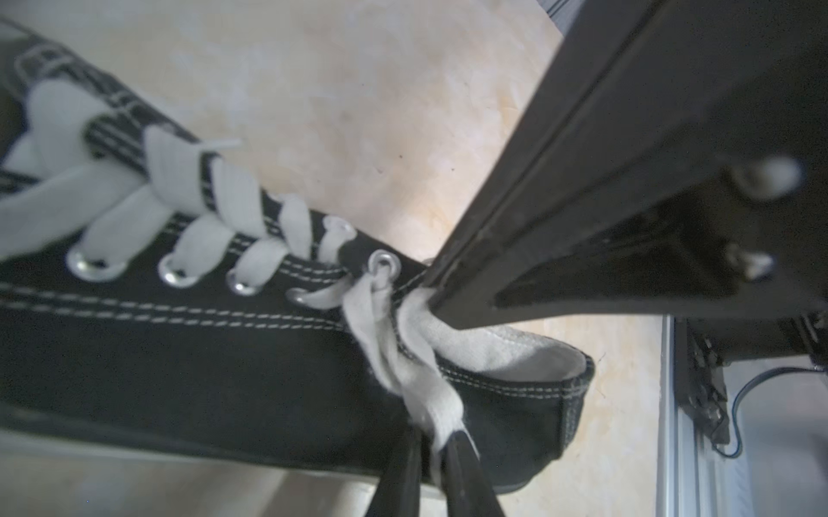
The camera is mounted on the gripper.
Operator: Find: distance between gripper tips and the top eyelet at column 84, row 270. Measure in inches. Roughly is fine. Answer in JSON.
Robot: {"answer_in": 4}
